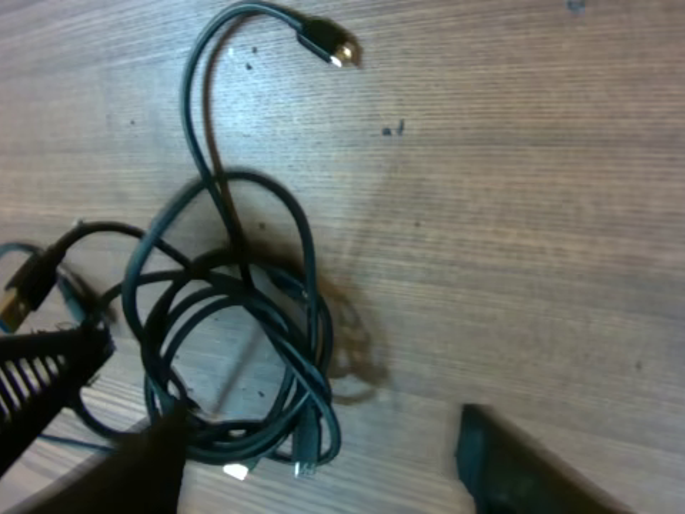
If I'm looking through this camera, how far away is the point at (434, 463)?
25.9 cm

What's the distance to the point at (557, 66) from the camera position?
19.3 cm

Find the depth of the point at (670, 489).
21.6 cm

The point at (7, 379) or the point at (54, 140), which one's closer?
the point at (7, 379)

